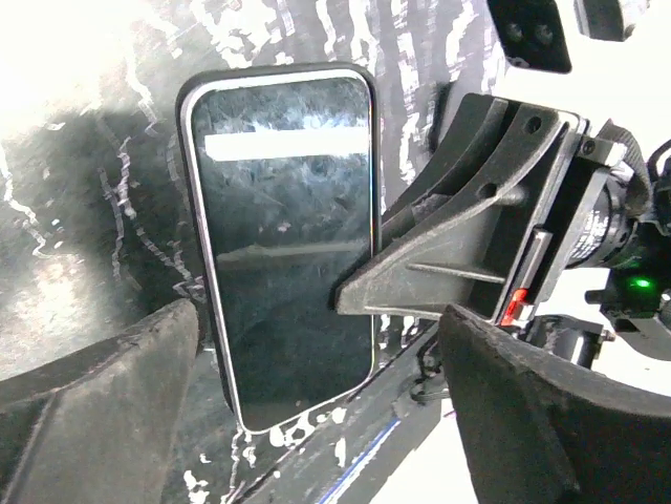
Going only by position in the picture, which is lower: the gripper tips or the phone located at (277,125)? the gripper tips
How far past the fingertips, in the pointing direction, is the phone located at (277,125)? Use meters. 0.053 meters
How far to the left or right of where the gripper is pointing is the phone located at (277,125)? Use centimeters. 1.4 centimeters left
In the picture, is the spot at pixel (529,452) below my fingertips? yes
